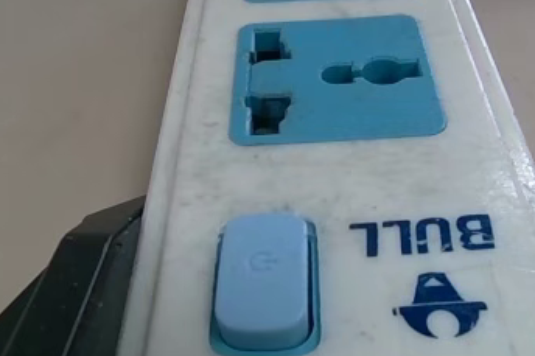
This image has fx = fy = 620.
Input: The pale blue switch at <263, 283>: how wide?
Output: 1.1 cm
